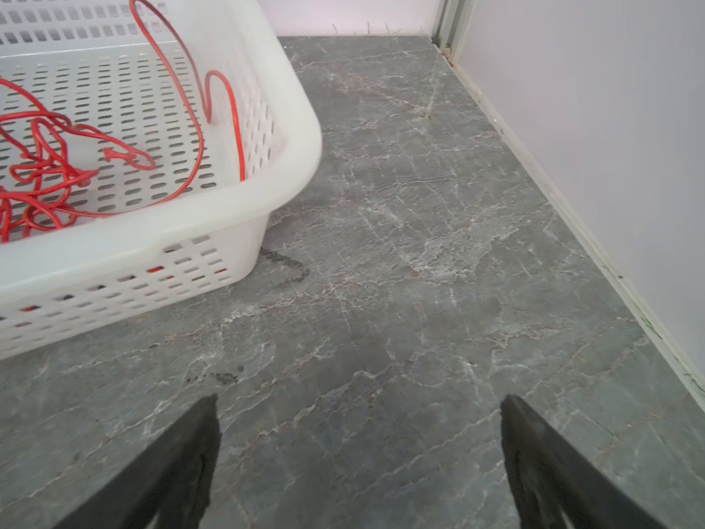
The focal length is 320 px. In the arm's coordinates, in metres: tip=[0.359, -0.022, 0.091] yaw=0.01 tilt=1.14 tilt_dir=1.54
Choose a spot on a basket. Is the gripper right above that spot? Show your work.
Basket: pixel (31, 20)
Going straight down, the gripper lands at: (343, 450)
Error right in the picture: about -0.279 m
Error up in the picture: about 0.289 m
Picture right, in the arm's axes = (cos(yaw), sin(yaw)) = (cos(0.01), sin(0.01)) = (1.000, 0.010)
Picture up, in the arm's axes = (-sin(yaw), cos(yaw)) = (-0.010, 1.000)
Move = error right * picture right + error up * picture up = -0.279 * (1.000, 0.010) + 0.289 * (-0.010, 1.000) = (-0.282, 0.286) m
Target = tip + move = (0.359, -0.022) + (-0.282, 0.286) = (0.077, 0.264) m
Length of the move = sqrt((-0.282)^2 + 0.286^2) = 0.402 m
Lined up (within 0.02 m)? 0.402 >= 0.02, so no
